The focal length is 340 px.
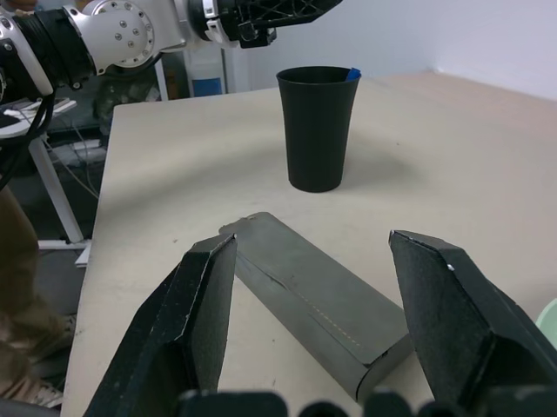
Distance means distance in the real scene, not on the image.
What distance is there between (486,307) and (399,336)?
4.78 inches

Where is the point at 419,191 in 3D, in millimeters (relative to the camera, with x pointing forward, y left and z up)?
(356, -153, 19)

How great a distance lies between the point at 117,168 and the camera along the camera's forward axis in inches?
16.63

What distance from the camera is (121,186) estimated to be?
1.257 feet

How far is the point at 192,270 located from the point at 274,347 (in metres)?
0.153

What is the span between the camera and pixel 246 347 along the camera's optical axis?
20.7 centimetres

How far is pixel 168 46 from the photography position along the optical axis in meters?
0.316

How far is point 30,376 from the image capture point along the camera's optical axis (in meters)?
0.871

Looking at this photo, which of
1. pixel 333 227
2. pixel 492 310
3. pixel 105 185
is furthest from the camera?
pixel 105 185

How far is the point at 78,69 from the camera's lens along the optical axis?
286 millimetres

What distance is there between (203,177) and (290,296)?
229mm

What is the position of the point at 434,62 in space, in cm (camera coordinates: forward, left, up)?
(83.7, -40.0, 36.3)

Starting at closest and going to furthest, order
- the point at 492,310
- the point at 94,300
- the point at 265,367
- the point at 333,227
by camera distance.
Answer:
1. the point at 492,310
2. the point at 265,367
3. the point at 94,300
4. the point at 333,227

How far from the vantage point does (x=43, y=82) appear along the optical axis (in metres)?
0.270

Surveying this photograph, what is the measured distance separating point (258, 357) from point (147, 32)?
0.929ft

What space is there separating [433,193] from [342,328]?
23.1 centimetres

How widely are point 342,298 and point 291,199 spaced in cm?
16.6

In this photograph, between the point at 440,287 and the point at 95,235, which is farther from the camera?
the point at 95,235

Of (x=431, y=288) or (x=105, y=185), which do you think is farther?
(x=105, y=185)

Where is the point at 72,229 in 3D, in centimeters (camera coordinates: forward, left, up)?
(135.9, 79.5, -7.9)

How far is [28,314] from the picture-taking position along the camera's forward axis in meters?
0.877

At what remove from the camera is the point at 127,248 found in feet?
0.951

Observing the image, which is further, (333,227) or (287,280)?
(333,227)
